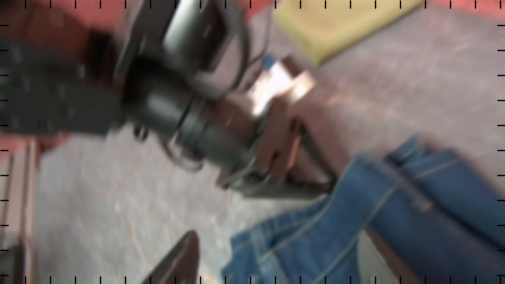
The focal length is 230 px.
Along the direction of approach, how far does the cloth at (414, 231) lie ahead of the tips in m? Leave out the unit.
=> 0.066
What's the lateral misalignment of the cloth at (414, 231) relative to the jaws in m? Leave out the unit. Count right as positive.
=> 0.111
